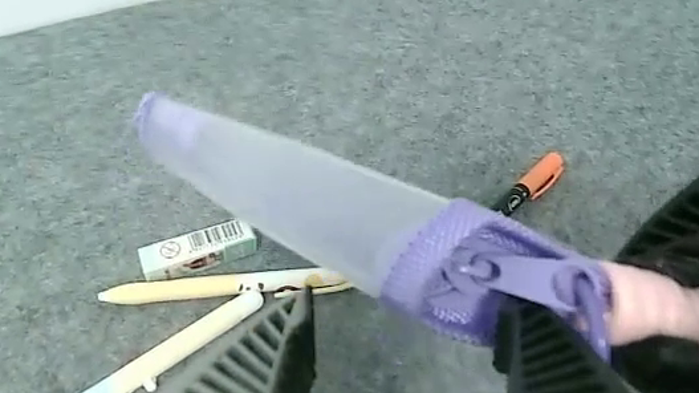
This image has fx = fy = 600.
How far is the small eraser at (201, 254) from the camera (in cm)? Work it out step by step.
Real size ≈ 2.0 cm
Edge pixels: (194, 231), (205, 268)
Size in the image = √((205 - 194)² + (268 - 231)²) = 39 px
Distance = focal length · real size / size in the image = 600 · 2.0 / 39 = 30.8 cm
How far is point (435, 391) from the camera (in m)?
0.296
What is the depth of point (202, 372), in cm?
9.9
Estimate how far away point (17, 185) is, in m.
0.340
